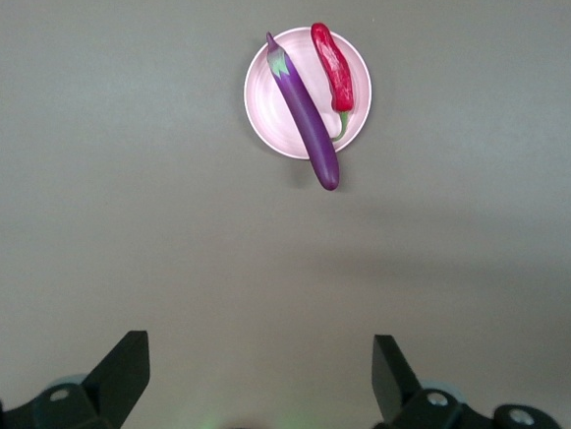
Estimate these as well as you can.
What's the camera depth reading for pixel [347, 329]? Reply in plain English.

The depth is 68.8 centimeters.

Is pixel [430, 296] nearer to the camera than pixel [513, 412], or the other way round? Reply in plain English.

Pixel [513, 412] is in front.

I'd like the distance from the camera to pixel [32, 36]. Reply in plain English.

59.5 centimeters.

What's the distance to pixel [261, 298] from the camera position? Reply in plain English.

About 67.6 centimeters from the camera.

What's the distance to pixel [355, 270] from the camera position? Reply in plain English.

Pixel [355, 270] sits about 66.9 centimeters away.

